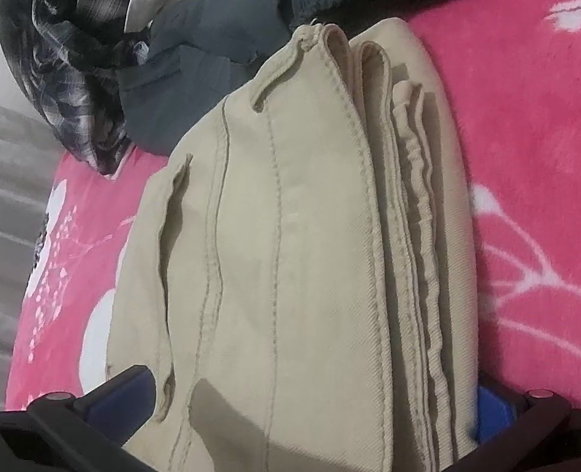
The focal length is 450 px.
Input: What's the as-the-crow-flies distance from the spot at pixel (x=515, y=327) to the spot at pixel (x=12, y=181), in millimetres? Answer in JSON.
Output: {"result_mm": 1550}
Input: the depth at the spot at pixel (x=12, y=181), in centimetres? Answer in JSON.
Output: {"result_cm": 128.4}
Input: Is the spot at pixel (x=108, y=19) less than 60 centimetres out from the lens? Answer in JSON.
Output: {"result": true}
